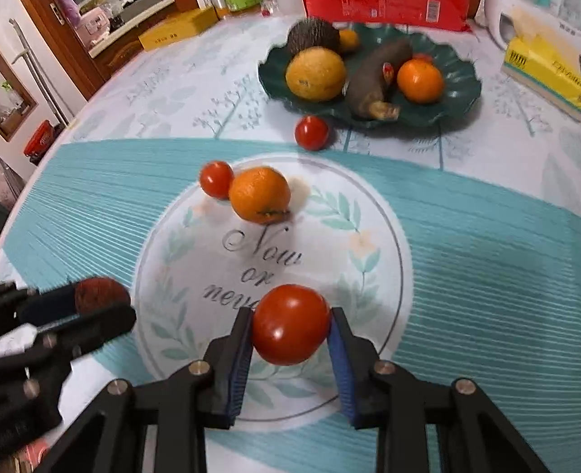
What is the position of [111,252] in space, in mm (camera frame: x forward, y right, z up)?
(214, -164, -13)

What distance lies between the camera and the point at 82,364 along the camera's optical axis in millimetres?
167

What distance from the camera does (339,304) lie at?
159 millimetres

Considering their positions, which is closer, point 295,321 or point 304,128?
point 295,321

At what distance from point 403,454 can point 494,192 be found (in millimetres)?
204

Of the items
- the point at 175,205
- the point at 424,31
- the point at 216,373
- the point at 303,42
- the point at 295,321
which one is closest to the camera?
the point at 216,373

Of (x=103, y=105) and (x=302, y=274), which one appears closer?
(x=302, y=274)

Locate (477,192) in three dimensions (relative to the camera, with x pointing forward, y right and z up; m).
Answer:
(0.175, 0.143, 0.034)

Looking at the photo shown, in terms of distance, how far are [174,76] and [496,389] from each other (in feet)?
1.74

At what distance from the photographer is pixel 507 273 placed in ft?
0.47

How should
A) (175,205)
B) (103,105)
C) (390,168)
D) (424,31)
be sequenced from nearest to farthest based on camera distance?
(390,168)
(175,205)
(424,31)
(103,105)

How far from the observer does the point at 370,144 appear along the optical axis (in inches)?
8.41

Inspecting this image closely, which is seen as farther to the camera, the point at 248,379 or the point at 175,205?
the point at 175,205

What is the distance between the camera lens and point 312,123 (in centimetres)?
20.4

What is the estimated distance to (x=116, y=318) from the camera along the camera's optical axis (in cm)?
10.9

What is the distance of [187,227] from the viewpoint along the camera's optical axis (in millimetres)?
209

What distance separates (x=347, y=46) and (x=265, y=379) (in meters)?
0.35

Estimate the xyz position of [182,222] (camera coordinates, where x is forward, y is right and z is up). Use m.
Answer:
(0.212, -0.088, 0.012)

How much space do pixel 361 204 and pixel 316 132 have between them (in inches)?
2.64

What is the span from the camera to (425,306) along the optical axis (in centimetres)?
14.8

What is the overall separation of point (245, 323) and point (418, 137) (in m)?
0.20

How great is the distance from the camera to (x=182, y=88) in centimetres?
33.2

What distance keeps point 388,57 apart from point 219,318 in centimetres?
27.2
